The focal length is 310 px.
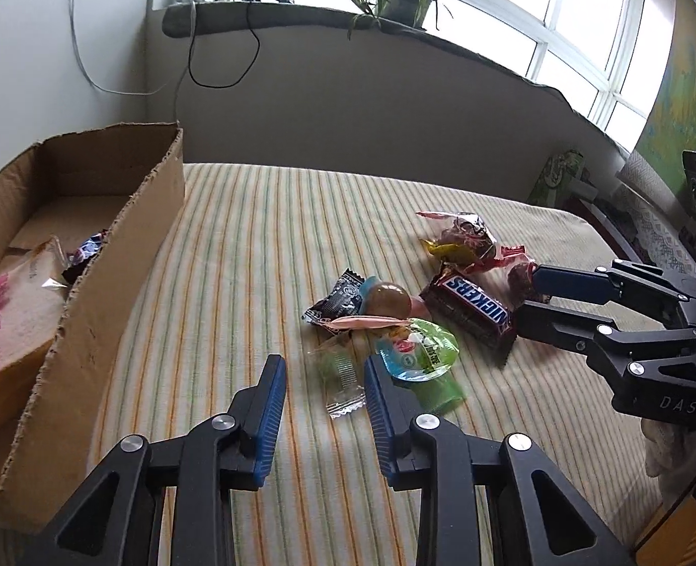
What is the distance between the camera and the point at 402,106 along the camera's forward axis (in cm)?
60.6

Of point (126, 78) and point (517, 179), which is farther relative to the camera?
point (517, 179)

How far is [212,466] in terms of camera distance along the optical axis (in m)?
0.058

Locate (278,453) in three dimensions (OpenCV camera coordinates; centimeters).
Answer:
(-2.9, 7.3, 11.6)

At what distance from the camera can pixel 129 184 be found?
0.200 m

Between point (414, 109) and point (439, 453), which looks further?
point (414, 109)

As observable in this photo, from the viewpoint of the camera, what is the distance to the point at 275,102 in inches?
21.80

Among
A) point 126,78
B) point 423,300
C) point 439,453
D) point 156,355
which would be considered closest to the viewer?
point 439,453

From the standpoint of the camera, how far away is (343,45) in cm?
48.8

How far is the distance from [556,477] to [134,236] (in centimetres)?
18.8

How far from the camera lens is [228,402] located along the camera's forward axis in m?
0.128

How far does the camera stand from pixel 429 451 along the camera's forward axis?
7.1cm

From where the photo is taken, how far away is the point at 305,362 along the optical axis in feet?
0.503

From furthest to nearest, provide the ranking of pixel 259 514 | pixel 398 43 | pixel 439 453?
pixel 398 43
pixel 259 514
pixel 439 453

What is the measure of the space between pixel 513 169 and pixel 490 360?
0.817 m

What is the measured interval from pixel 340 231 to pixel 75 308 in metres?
0.187

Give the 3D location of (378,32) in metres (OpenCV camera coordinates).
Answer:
(0.074, -0.507, 0.477)

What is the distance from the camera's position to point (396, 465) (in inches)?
2.70

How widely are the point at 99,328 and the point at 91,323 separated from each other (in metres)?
0.011

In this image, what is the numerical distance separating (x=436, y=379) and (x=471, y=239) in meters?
0.118

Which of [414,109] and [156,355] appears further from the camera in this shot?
[414,109]

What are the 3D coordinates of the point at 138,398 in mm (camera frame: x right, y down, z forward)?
(-98, 55, 114)

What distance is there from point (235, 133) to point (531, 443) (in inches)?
27.40
